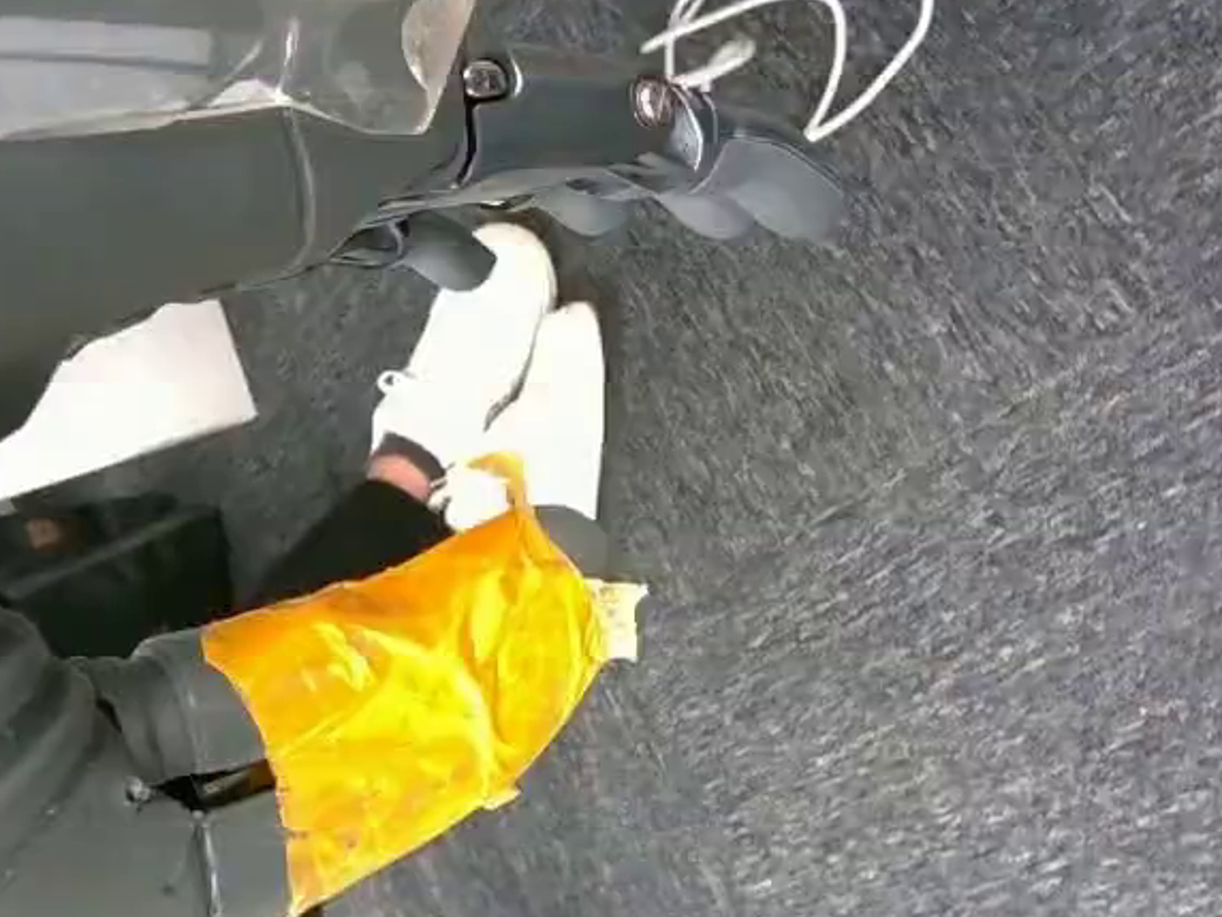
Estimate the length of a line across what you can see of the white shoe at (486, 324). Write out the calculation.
Real size ≈ 19.5 cm
Endpoints: (410, 441), (540, 242)
Size in pixels = √((540 - 410)² + (441 - 242)²) = 238 px
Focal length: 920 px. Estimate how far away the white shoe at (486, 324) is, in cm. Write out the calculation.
Distance from the camera = focal length × real size / size in pixels = 920 × 19.5 / 238 = 75.4 cm
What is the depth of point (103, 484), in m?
1.088
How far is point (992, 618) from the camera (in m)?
0.598
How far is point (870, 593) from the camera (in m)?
0.644
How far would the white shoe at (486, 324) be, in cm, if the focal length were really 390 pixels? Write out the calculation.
Distance from the camera = focal length × real size / size in pixels = 390 × 19.5 / 238 = 32.0 cm
